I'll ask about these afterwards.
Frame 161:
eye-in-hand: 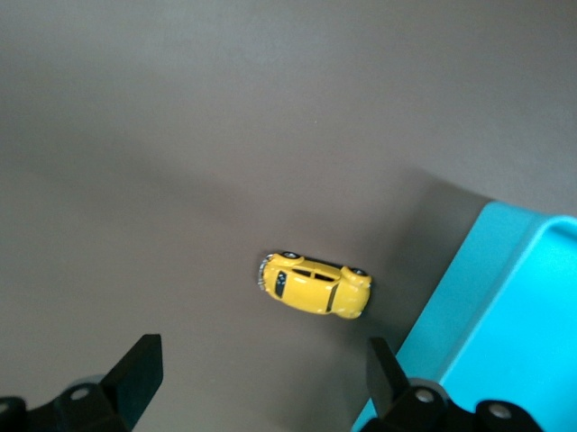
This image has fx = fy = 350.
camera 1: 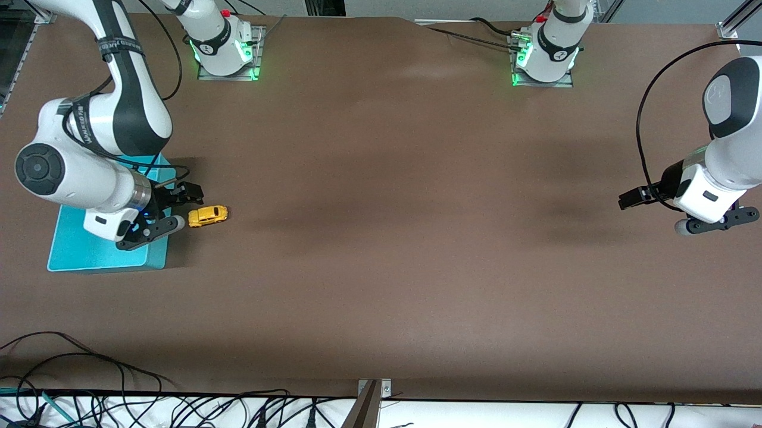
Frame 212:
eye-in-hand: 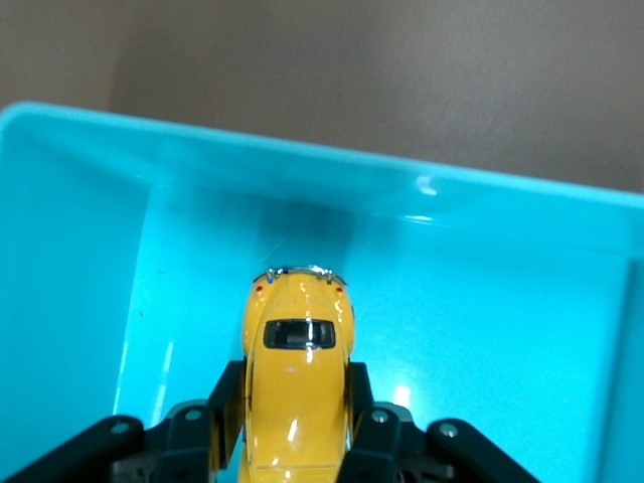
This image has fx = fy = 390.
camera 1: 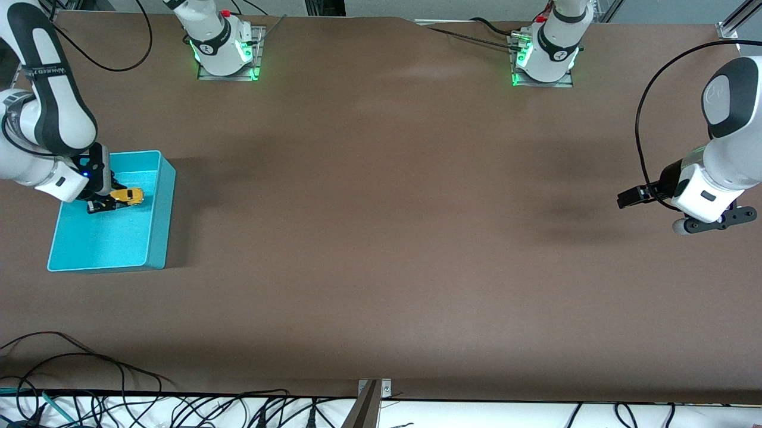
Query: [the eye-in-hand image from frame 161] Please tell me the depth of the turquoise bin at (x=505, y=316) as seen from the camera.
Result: 0.345 m
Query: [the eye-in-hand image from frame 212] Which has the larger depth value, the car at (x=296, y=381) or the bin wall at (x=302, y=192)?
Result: The bin wall
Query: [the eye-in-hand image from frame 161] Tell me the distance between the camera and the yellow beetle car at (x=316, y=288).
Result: 0.322 m
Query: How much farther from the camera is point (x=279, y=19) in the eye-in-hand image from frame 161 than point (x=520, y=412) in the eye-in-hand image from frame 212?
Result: 0.068 m
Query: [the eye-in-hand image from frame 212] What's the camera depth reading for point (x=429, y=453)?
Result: 0.105 m
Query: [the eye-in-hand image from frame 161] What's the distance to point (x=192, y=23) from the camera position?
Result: 0.308 m
